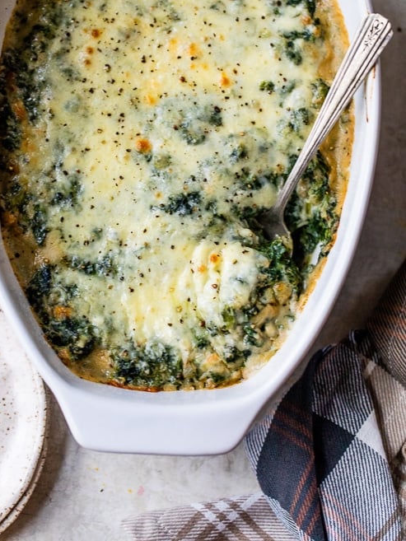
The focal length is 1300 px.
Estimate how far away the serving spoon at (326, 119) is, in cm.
70.6
